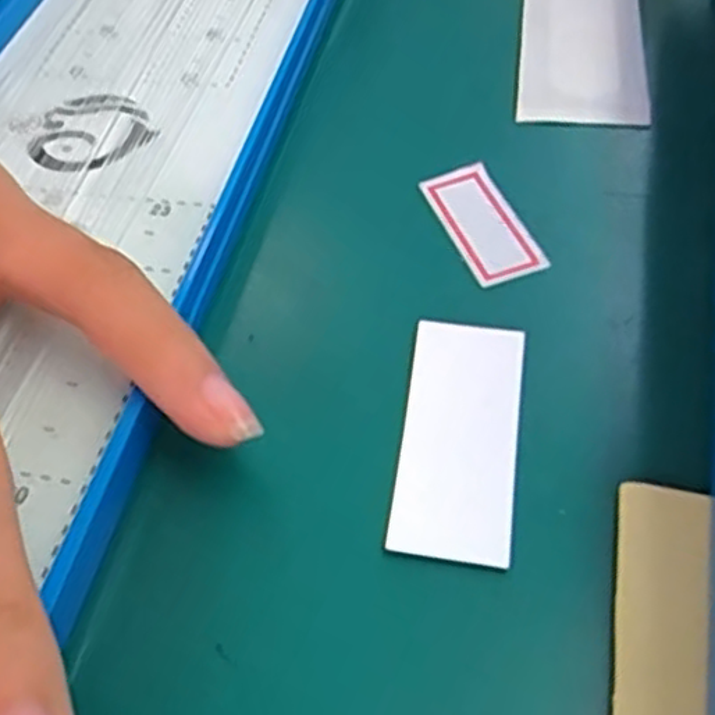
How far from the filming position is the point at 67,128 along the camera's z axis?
20.3cm

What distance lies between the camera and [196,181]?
0.183m

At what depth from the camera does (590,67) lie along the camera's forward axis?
21.2 centimetres

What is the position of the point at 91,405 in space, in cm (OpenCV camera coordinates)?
(-4.8, 0.9, 15.0)

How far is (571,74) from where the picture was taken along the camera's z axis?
0.693ft

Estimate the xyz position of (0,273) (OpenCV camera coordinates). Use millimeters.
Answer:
(-62, -15, 146)

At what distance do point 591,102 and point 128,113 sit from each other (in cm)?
11.1

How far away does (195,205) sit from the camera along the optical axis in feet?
0.601

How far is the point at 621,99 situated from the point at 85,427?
14.2cm

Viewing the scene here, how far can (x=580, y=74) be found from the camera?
0.210 m

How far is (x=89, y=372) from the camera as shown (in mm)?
155

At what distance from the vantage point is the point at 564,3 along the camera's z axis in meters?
0.235

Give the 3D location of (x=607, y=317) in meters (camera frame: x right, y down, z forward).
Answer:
(0.047, -0.007, 0.161)

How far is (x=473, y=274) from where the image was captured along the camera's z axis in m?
0.172
